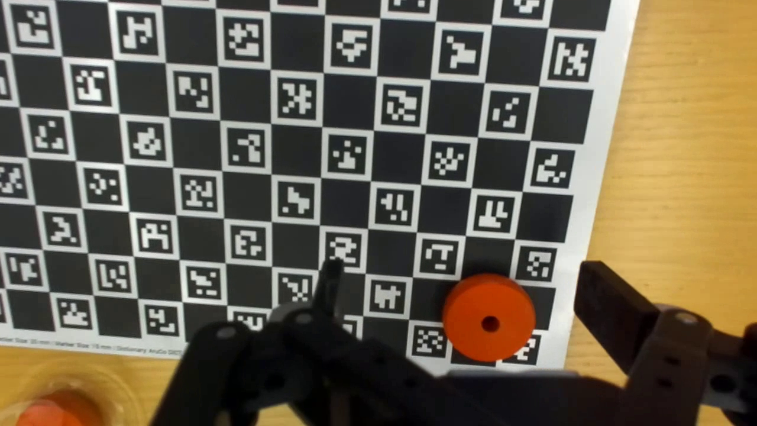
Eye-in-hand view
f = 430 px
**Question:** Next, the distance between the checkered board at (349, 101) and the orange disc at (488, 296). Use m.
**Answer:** 0.094 m

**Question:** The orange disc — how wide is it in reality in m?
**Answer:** 0.038 m

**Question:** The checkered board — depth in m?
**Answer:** 0.165 m

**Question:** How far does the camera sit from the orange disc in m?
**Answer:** 0.174 m

